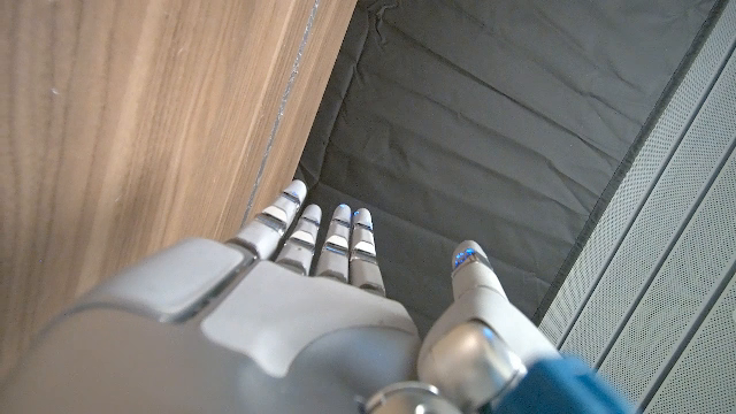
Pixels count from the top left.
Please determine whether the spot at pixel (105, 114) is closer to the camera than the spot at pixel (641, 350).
Yep.

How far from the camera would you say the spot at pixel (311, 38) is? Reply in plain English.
Maybe 402 millimetres.

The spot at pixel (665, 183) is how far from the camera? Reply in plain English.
It's roughly 1244 millimetres from the lens.

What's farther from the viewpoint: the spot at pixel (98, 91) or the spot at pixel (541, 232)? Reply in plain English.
It would be the spot at pixel (541, 232).

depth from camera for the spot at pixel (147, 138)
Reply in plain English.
Depth: 175 millimetres.

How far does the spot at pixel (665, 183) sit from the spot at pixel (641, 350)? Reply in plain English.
About 742 millimetres, straight-line.

